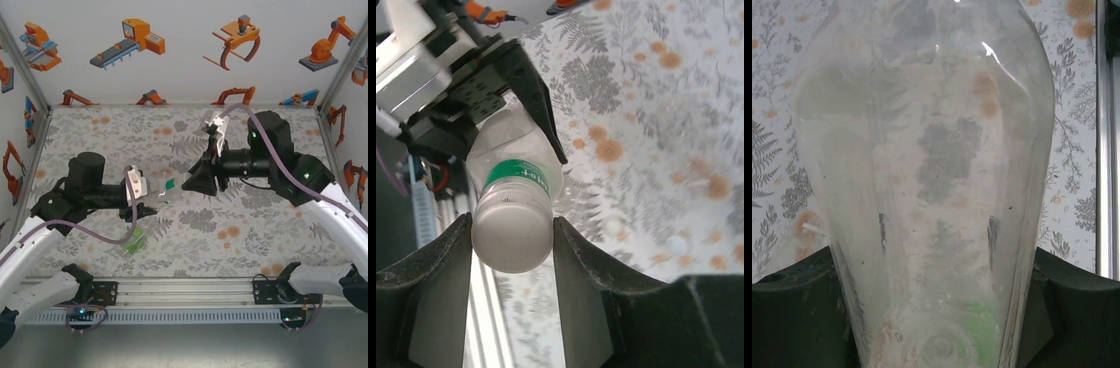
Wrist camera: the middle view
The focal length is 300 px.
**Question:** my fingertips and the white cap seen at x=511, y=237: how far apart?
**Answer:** About 1.3 cm from the white cap seen at x=511, y=237.

